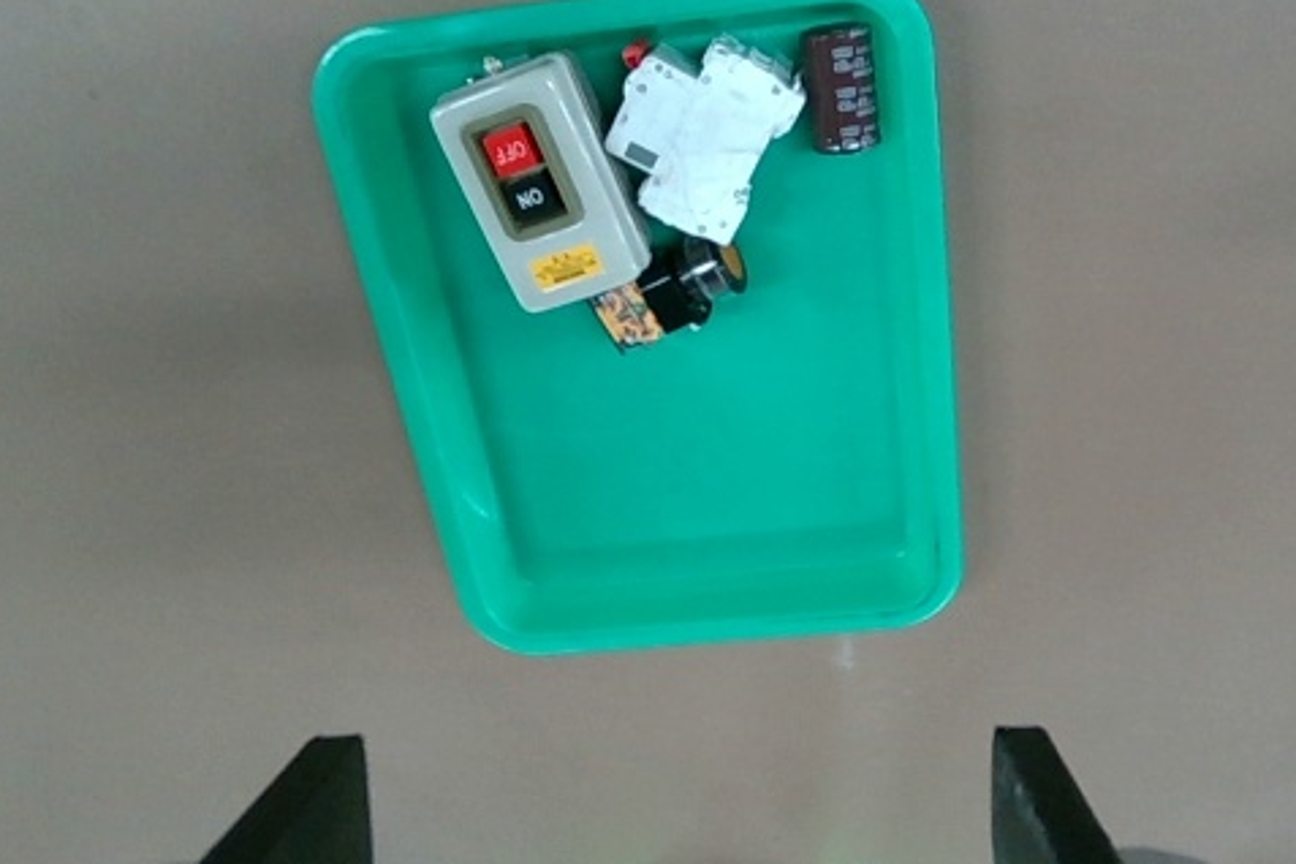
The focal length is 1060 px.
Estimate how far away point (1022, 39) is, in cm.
45.1
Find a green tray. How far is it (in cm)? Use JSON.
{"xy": [748, 476], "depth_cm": 54.9}
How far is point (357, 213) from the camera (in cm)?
46.4
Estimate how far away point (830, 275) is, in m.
0.499
